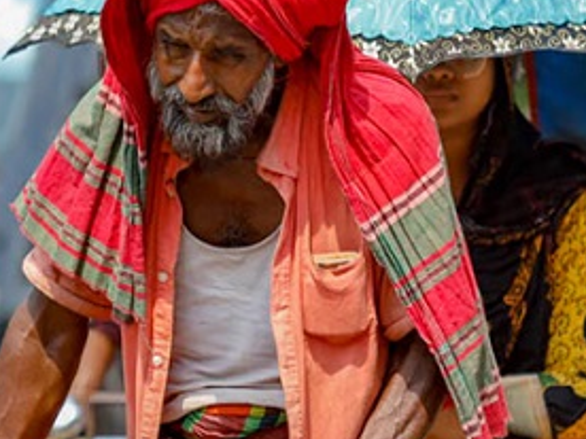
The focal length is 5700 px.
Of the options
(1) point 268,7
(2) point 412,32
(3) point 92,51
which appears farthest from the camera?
(3) point 92,51

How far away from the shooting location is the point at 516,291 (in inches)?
413

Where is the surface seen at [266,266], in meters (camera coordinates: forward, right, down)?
(8.11, -0.04, 0.07)

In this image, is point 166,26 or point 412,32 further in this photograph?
point 412,32

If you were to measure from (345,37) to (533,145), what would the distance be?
2864mm

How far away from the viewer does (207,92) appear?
308 inches

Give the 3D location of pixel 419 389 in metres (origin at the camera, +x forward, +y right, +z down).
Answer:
(7.98, 0.18, 0.24)

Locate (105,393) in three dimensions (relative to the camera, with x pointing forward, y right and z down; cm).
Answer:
(1189, -39, 36)

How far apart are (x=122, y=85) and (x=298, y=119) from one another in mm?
256

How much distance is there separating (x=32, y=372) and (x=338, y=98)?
0.77 meters

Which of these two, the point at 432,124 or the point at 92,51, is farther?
the point at 92,51

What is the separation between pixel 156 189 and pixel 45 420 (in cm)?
41

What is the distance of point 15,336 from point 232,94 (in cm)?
73

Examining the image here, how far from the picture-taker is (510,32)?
32.1ft

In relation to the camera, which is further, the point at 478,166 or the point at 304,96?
the point at 478,166

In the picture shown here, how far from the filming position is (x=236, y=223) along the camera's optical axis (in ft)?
26.9

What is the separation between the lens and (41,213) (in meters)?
8.30

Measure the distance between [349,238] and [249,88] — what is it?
0.97ft

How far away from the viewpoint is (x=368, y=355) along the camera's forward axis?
8043 millimetres

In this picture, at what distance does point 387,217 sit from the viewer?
25.8 ft

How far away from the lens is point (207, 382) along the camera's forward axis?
8.23m

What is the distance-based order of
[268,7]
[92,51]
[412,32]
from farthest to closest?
[92,51] > [412,32] > [268,7]

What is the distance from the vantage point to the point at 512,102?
10.9m
